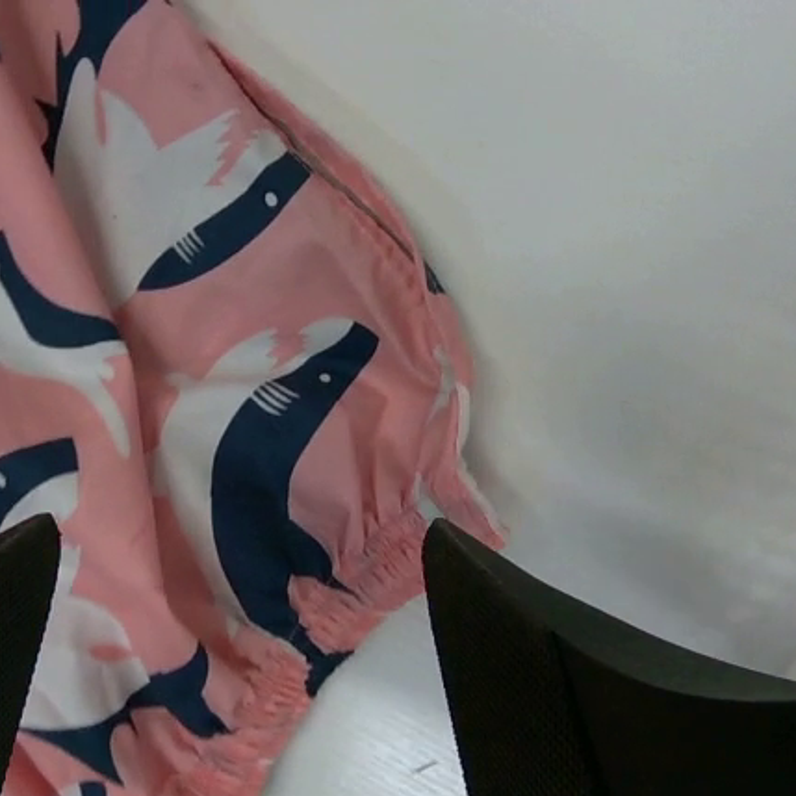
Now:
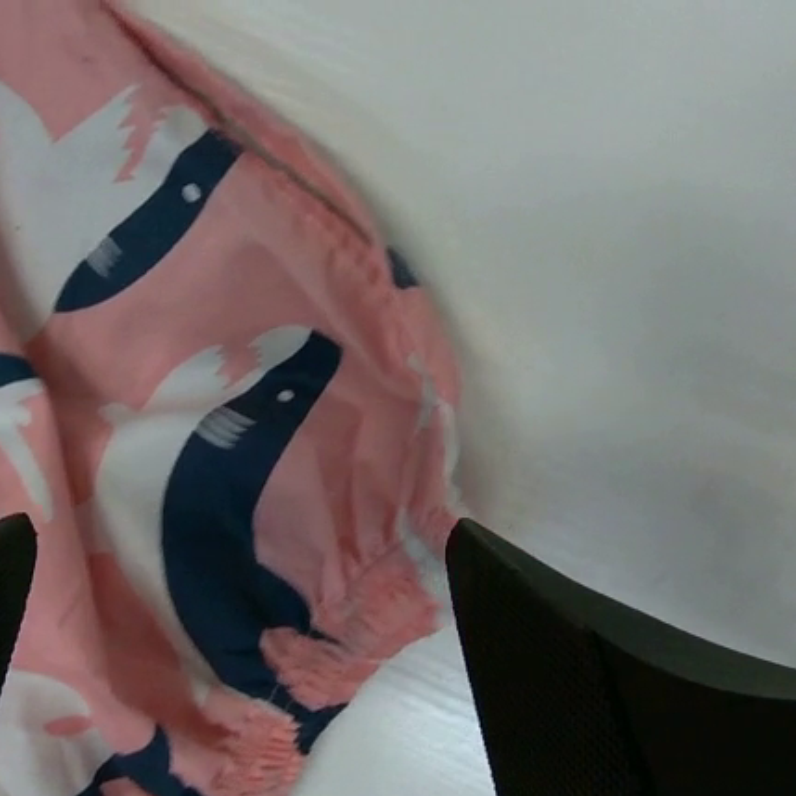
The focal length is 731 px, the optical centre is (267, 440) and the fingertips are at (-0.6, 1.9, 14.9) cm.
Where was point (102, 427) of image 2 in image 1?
[169, 390]
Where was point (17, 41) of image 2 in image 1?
[137, 66]
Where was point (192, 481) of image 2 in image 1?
[241, 442]
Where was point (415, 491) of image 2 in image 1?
[431, 460]
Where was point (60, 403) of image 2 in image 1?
[137, 365]
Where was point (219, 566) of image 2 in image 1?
[257, 518]
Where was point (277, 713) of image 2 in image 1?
[294, 653]
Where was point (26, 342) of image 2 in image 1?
[114, 311]
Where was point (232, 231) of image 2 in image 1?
[301, 234]
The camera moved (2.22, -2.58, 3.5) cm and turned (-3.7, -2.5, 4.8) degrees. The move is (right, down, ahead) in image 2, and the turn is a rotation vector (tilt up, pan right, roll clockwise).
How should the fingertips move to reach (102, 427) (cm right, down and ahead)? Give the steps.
In image 1: (169, 390)
Lens distortion: small
With the camera's turn undone = (169, 390) rotated by (3.7, 2.5, -4.8) degrees = (195, 350)
Shift in x = 195 - 102 = 93 px
Pixels from centre = 195 - 267 = -72 px
Depth = (focal length * move right - pixels from centre * move ahead) / shift = (731 * 2.22 - (-72) * 3.5) / 93 = (1622.82 - (-252)) / 93 = 1874.82 / 93 = 20.2 cm
Right of the camera = (x - centre x) * depth / focal length = (102 - 267) * 20.2 / 731 = -4.6 cm
Down from the camera = (y - centre y) * depth / focal length = (427 - 440) * 20.2 / 731 = -0.4 cm
From the fingertips = (right, down, depth) - fingertips = (-4.6, -0.4, 20.2) - (-0.6, 1.9, 14.9) = (-4.0, -2.3, 5.3) cm
Between the fingers? no
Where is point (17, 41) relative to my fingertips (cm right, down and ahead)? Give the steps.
In image 1: (137, 66)
Lens distortion: small
With the camera's turn undone = (137, 66) rotated by (3.7, 2.5, -4.8) degrees = (132, 19)
Shift in x = 132 - 17 = 115 px
Pixels from centre = 132 - 267 = -135 px
Depth = (focal length * move right - pixels from centre * move ahead) / shift = (731 * 2.22 - (-135) * 3.5) / 115 = (1622.82 - (-472.5)) / 115 = 2095.32 / 115 = 18.2 cm
Right of the camera ≈ -6.3 cm
Down from the camera ≈ -10.1 cm
From the fingertips = (right, down, depth) - fingertips = (-6.3, -10.1, 18.2) - (-0.6, 1.9, 14.9) = (-5.7, -12.0, 3.3) cm
Between the fingers? no
